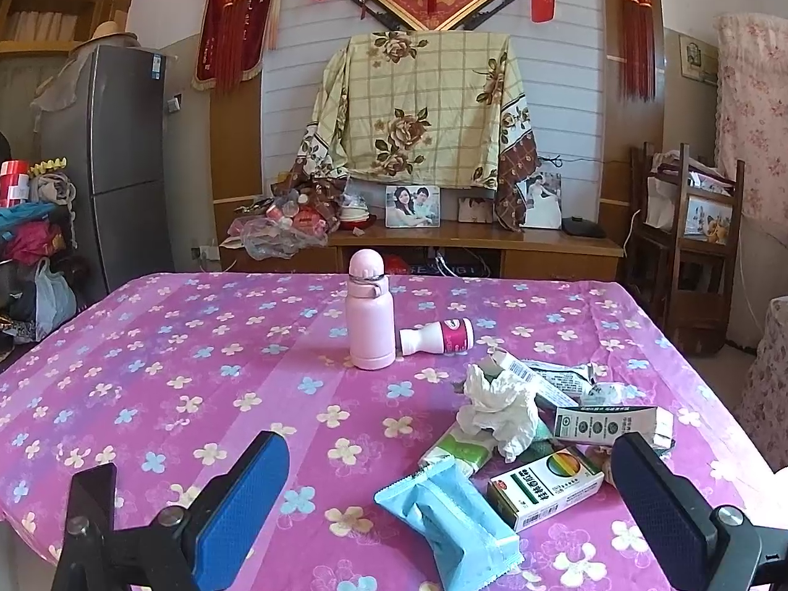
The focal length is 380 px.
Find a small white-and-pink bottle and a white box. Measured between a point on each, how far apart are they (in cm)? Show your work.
Small white-and-pink bottle: pixel (439, 337), depth ≈ 56.6 cm
White box: pixel (608, 425), depth ≈ 33.2 cm
Difference across the image ≈ 18.3 cm
Depth difference = 56.6 − 33.2 = 23.4 cm
Straight-line distance = √(difference across the image² + depth difference²) = √(18.3² + 23.4²) = 29.7 cm
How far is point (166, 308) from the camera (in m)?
0.729
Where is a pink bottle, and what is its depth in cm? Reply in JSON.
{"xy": [371, 319], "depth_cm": 50.9}
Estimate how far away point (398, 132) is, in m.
1.552
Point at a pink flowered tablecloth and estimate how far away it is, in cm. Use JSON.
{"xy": [138, 371], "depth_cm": 49.1}
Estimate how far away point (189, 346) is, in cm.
57.9
